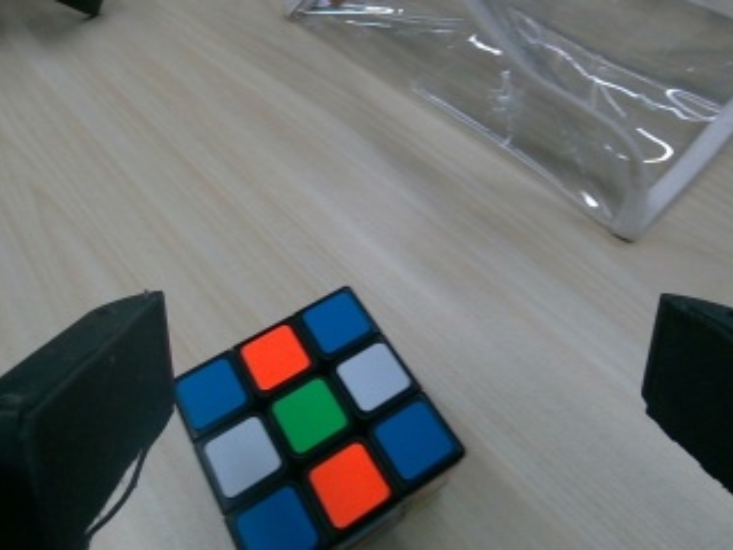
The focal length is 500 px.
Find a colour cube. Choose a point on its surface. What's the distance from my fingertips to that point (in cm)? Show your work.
Where the fingertips would meet: at (400, 303), depth ~ 11.2 cm
Colour cube: at (326, 443), depth ~ 11.9 cm
Forward = object depth - fingertip depth = 11.9 - 11.2 = 0.7 cm
Right of the fingertips ~ -1.7 cm
Down from the fingertips ~ 3.4 cm
Total distance = sqrt(forward**2 + right**2 + down**2) = sqrt(0.7**2 + (-1.7)**2 + 3.4**2) = 3.9 cm
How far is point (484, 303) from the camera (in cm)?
20.2
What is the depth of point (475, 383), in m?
0.184
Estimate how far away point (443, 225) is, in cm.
22.4
